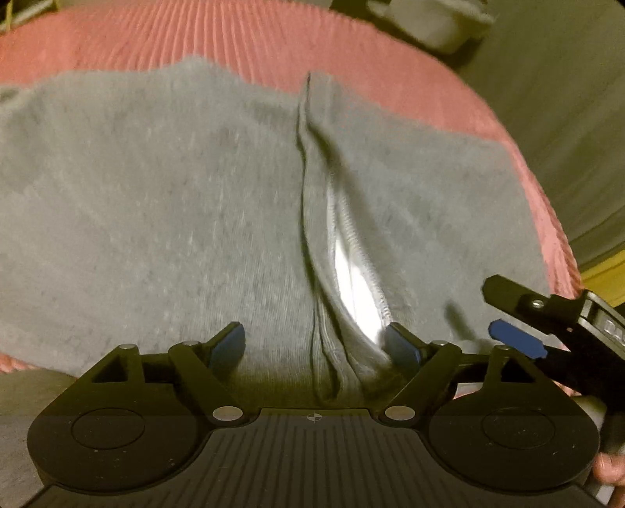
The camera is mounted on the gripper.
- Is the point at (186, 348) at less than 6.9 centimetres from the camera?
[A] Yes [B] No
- [B] No
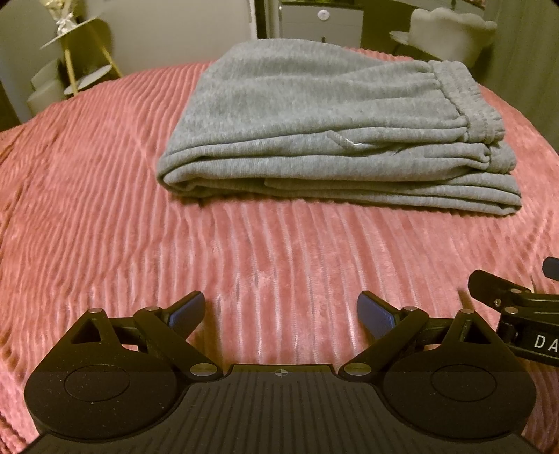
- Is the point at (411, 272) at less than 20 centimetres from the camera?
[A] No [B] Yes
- [B] Yes
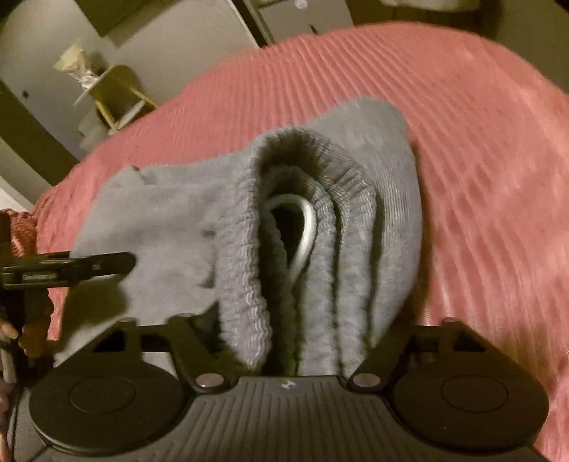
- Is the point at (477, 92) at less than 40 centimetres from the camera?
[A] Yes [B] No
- [A] Yes
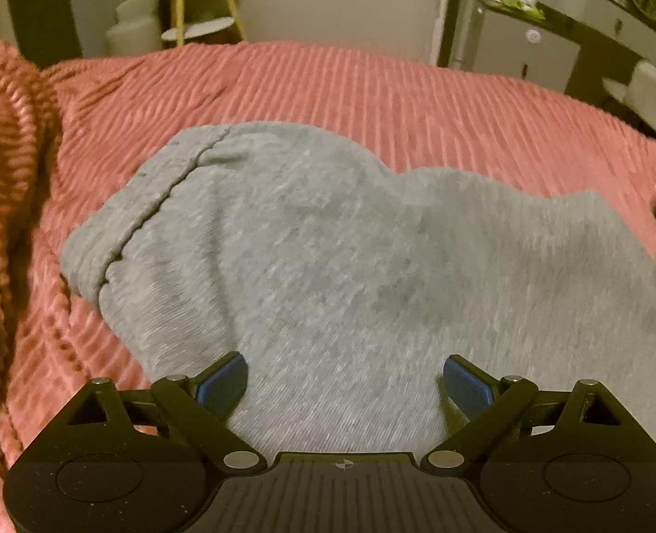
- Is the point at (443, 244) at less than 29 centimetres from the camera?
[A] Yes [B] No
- [A] Yes
